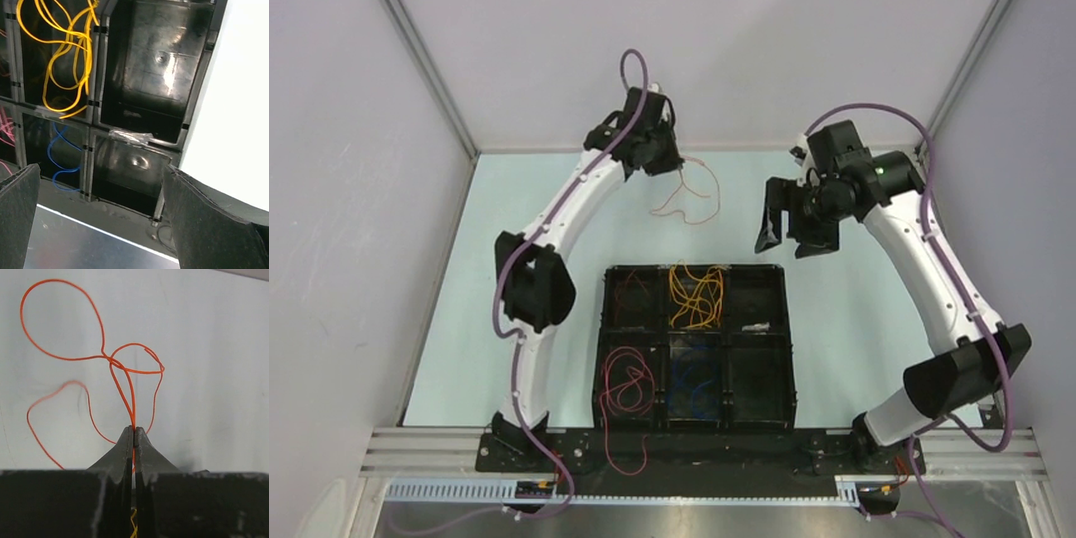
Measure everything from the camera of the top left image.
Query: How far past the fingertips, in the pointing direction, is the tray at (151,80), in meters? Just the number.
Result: 0.210
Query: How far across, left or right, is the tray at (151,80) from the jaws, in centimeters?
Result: right by 7.1
